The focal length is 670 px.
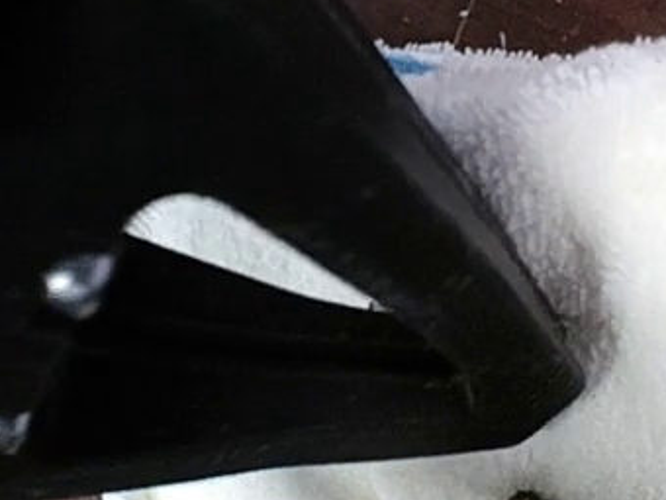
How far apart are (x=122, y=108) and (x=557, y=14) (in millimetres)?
100

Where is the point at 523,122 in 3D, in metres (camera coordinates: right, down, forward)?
(0.023, -0.015, 0.078)

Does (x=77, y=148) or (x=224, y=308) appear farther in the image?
(x=224, y=308)

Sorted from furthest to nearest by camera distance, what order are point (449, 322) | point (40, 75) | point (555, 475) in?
point (555, 475) → point (449, 322) → point (40, 75)

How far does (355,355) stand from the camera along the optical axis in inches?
2.90

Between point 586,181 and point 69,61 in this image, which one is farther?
point 586,181

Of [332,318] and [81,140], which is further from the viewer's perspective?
[332,318]

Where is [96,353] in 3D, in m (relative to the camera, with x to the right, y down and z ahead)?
(-0.024, 0.011, 0.066)

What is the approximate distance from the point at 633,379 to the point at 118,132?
2.96 inches

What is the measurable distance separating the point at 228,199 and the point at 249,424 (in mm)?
35

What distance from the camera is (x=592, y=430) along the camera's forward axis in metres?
0.09

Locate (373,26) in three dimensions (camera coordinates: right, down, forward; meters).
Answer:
(0.008, -0.043, 0.125)

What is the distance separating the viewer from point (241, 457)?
0.222ft

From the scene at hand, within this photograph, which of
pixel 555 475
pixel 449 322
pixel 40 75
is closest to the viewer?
pixel 40 75

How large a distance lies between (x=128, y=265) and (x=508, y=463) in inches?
2.48

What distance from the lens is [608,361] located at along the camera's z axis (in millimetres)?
83

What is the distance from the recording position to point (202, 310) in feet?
0.24

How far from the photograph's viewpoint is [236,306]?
0.07 meters

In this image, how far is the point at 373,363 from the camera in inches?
2.89

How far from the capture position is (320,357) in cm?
7.3

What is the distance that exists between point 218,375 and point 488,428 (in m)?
0.03

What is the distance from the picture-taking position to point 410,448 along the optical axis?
7.6 cm

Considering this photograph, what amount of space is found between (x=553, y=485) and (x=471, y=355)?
0.04m
